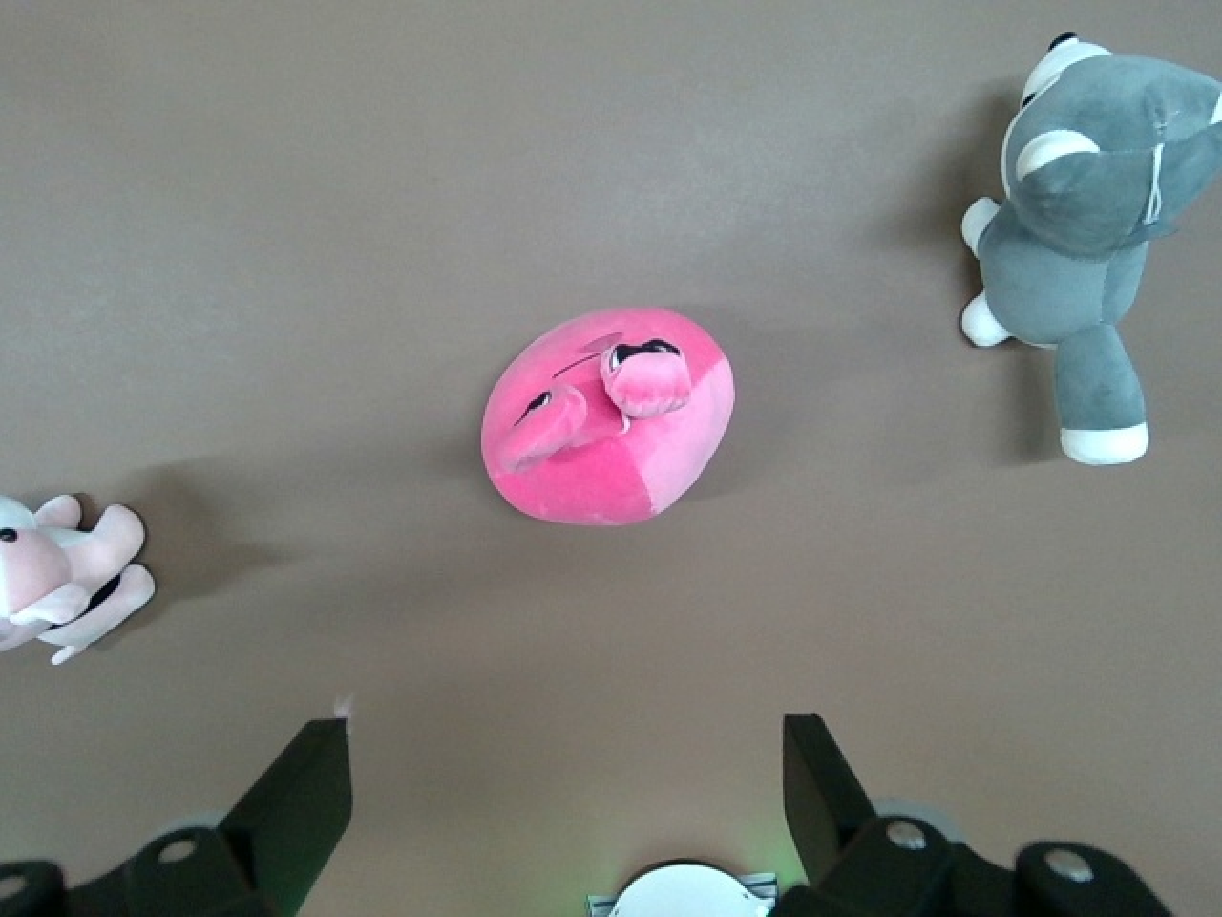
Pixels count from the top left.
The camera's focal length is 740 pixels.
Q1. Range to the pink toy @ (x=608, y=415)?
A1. Looks like 45.0 centimetres.

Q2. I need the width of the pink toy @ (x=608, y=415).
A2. The pink toy @ (x=608, y=415): about 17.4 centimetres.

